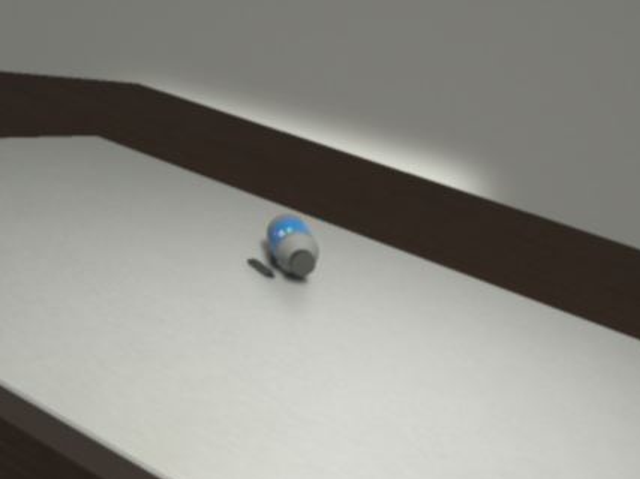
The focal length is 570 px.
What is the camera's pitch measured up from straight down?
about 72°
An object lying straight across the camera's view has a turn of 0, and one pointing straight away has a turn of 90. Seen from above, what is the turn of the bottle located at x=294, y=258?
about 76°
